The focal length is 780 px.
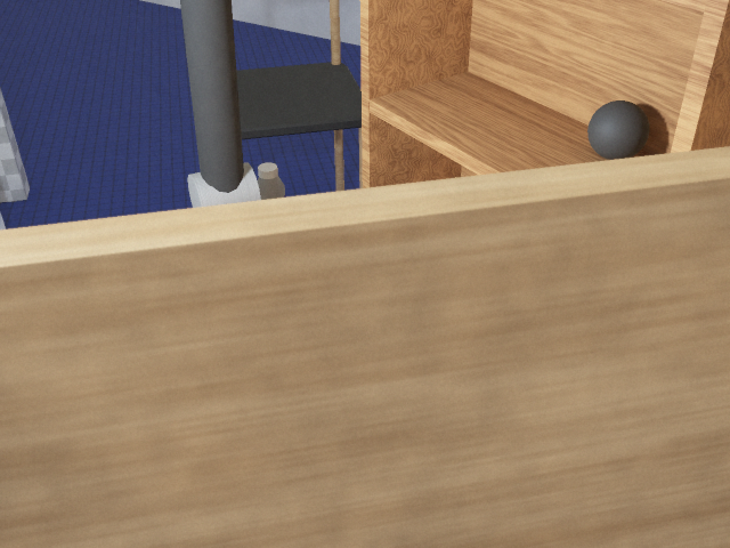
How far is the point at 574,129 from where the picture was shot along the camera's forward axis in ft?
3.15

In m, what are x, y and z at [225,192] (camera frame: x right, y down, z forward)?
(-0.196, -0.114, 1.092)

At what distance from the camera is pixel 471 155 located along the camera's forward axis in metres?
0.91

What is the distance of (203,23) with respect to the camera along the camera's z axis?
0.93 metres

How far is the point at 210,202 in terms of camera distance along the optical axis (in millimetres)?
1086

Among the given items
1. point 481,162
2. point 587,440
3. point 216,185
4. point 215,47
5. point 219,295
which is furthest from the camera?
point 216,185

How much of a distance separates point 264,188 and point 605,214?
0.99 meters

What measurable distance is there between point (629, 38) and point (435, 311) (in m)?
0.74

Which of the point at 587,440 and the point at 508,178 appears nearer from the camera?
the point at 508,178

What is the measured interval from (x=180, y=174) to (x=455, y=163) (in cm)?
173.1

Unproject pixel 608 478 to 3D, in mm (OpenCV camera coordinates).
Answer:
(101, 85, 323)

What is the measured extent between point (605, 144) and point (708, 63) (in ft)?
0.81

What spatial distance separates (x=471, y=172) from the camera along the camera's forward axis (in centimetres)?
119.6

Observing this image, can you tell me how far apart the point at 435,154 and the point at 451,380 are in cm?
92.4

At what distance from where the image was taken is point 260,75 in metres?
2.24

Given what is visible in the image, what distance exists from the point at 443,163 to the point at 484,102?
16.9 cm

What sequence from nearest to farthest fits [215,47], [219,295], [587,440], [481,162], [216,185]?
1. [219,295]
2. [587,440]
3. [481,162]
4. [215,47]
5. [216,185]

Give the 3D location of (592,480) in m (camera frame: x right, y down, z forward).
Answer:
(0.094, 0.085, 0.321)

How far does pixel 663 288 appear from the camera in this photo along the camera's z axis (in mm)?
267

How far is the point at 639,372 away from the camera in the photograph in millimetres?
289

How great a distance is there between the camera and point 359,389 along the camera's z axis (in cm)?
26.3

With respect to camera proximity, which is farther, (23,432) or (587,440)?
(587,440)

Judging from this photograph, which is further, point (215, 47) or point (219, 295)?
point (215, 47)
